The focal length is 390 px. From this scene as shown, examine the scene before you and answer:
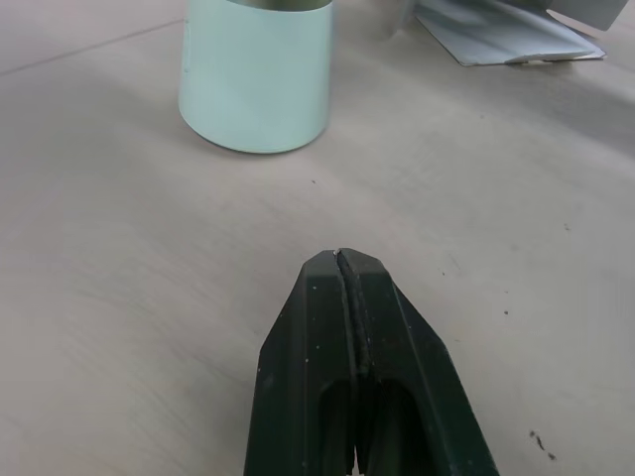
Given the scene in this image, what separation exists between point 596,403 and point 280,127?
176 millimetres

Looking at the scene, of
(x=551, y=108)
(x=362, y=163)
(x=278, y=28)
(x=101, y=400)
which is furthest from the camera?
(x=551, y=108)

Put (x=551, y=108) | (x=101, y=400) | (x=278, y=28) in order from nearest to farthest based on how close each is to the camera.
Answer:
(x=101, y=400)
(x=278, y=28)
(x=551, y=108)

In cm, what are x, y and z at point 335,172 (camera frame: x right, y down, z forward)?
(0.8, -3.3, 20.2)

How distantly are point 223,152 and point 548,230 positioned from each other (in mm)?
168

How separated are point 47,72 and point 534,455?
0.986 feet

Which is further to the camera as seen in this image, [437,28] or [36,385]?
[437,28]

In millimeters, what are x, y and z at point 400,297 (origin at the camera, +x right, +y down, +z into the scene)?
(15, 11, 72)

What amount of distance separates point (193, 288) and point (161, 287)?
0.040 feet

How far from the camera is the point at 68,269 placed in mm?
150

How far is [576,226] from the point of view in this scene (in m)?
0.200

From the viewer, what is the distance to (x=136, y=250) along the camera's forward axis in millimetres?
158

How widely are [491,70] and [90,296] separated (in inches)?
12.00

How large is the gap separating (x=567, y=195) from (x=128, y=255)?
8.74 inches

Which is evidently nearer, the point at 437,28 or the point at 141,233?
the point at 141,233

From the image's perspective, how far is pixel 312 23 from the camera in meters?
0.170

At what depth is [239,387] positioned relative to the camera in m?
0.130

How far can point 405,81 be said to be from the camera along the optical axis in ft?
0.883

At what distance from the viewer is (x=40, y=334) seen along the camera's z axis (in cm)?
13.3

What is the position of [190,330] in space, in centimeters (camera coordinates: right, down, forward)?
(-4.6, 3.3, 14.0)

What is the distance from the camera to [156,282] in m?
0.151

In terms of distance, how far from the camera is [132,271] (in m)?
0.152

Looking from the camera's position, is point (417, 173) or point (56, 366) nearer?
point (56, 366)
